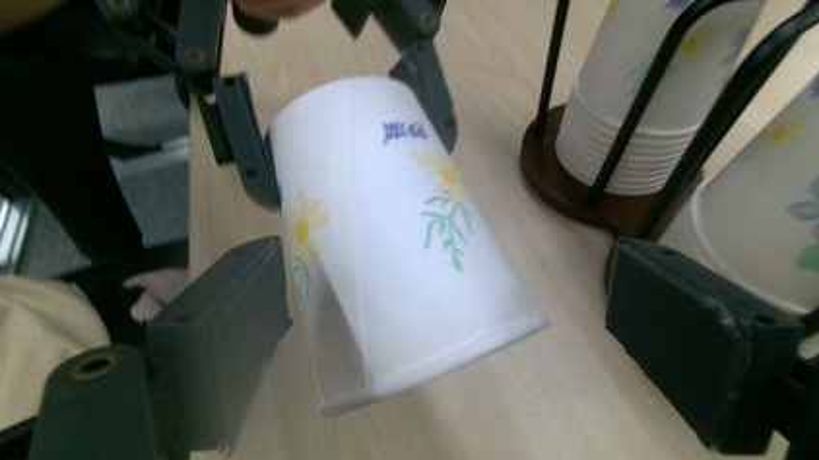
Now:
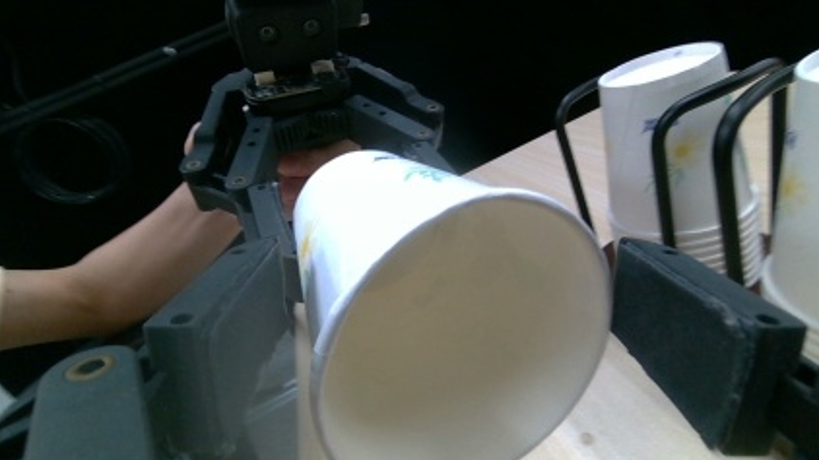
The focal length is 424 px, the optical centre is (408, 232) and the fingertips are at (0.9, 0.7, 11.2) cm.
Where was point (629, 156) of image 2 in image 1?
[635, 30]
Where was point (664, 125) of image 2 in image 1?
[697, 12]
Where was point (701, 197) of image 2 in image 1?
[684, 101]
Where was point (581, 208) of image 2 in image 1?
[548, 69]
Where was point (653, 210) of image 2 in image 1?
[626, 98]
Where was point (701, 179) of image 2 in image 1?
[693, 82]
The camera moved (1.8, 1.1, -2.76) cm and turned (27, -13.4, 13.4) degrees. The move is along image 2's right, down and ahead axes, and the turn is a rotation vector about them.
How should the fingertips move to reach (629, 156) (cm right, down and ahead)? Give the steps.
In image 1: (635, 30)
Lens distortion: small
With the camera's turn undone = (635, 30) rotated by (-27, 13.4, -13.4) degrees = (705, 173)
Disparity in x = 705 - 629 = 76 px
Pixels from centre = 705 - 408 = 297 px
Depth = (focal length · move right - pixels from centre · move ahead) / disparity = (424 · 1.8 - 297 · (-2.76)) / 76 = (763.2 - (-819.72)) / 76 = 1582.92 / 76 = 20.8 cm
Right of the camera = (x - centre x) · depth / focal length = (629 - 408) · 20.8 / 424 = 10.8 cm
Down from the camera = (y - centre y) · depth / focal length = (156 - 232) · 20.8 / 424 = -3.7 cm
Offset = (right, down, depth) - fingertips = (10.8, -3.7, 20.8) - (0.9, 0.7, 11.2) = (9.9, -4.4, 9.6) cm
If I closed now, would that point be between the fingertips? no
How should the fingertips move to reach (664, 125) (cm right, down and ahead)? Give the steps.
In image 1: (697, 12)
Lens distortion: small
With the camera's turn undone = (697, 12) rotated by (-27, 13.4, -13.4) degrees = (763, 140)
Disparity in x = 763 - 664 = 99 px
Pixels from centre = 763 - 408 = 355 px
Depth = (focal length · move right - pixels from centre · move ahead) / disparity = (424 · 1.8 - 355 · (-2.76)) / 99 = (763.2 - (-979.8)) / 99 = 1743 / 99 = 17.6 cm
Right of the camera = (x - centre x) · depth / focal length = (664 - 408) · 17.6 / 424 = 10.6 cm
Down from the camera = (y - centre y) · depth / focal length = (125 - 232) · 17.6 / 424 = -4.4 cm
Offset = (right, down, depth) - fingertips = (10.6, -4.4, 17.6) - (0.9, 0.7, 11.2) = (9.7, -5.1, 6.4) cm
If I closed now, would that point be between the fingertips? no
